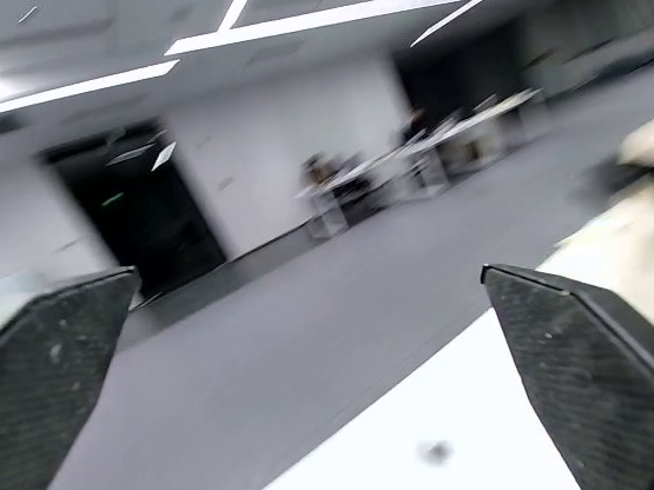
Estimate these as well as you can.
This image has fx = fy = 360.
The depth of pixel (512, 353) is 8.1 centimetres.
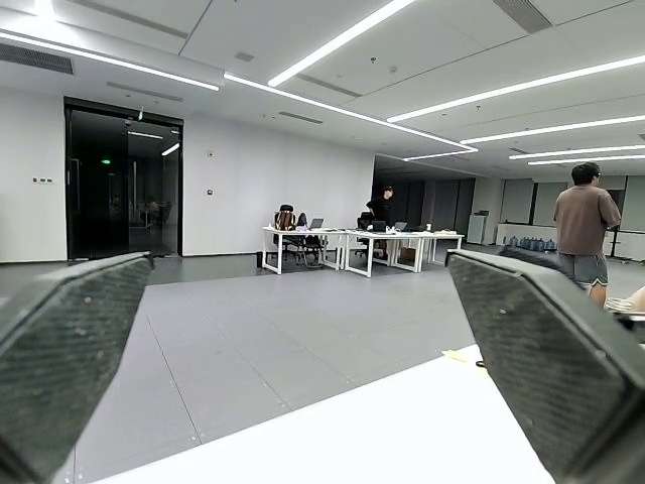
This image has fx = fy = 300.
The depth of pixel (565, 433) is 5.4 centimetres.
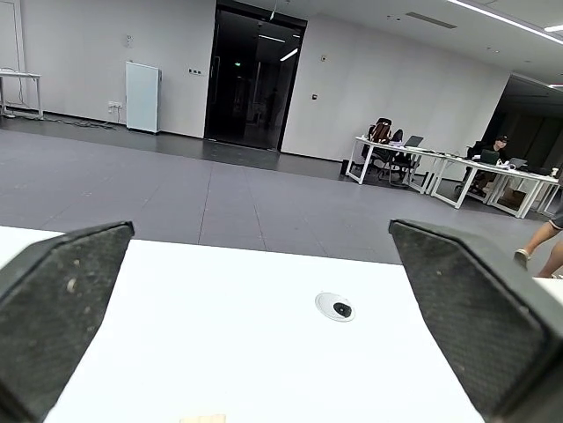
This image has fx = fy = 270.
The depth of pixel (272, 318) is 35.9 centimetres.
